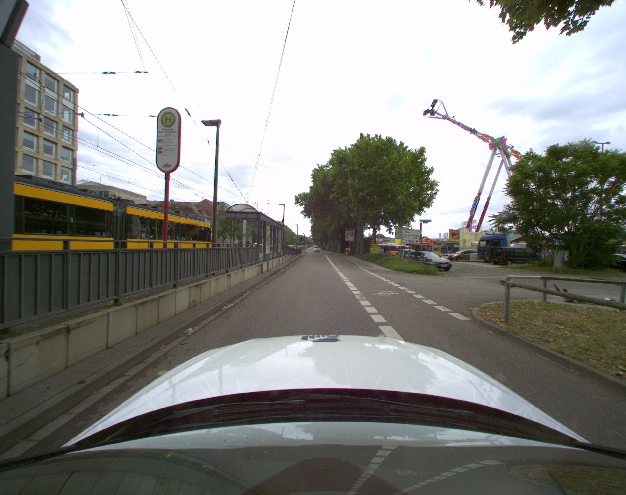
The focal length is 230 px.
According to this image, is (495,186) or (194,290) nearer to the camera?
(194,290)

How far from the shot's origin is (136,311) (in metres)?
3.63

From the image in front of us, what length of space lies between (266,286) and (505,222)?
835 inches

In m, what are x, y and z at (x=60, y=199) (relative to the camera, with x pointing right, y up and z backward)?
(-10.81, 1.95, -9.84)

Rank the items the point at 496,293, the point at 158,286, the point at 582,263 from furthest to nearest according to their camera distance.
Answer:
1. the point at 582,263
2. the point at 496,293
3. the point at 158,286

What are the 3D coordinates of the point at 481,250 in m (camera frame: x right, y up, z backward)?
(20.49, -0.59, -29.32)

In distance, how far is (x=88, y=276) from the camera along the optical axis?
3.05 metres

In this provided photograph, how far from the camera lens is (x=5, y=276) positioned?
7.35ft

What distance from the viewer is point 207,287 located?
19.9 feet

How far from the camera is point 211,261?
261 inches

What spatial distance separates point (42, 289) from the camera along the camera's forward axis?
2541 mm

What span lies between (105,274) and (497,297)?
9.75m

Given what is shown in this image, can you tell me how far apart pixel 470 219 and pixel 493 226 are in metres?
56.3

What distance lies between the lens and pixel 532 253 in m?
24.8

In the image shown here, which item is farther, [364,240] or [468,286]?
[364,240]

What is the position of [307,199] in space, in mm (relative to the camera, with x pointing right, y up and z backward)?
(-1514, 7330, -37394)

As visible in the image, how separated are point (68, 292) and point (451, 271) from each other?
1913 centimetres

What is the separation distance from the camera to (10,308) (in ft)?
7.40

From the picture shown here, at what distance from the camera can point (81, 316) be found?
294 cm

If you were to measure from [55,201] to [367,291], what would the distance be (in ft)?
42.7

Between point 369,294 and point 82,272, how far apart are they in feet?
21.3

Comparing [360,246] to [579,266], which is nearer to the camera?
[579,266]

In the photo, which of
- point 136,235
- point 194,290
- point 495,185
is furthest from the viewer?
point 495,185
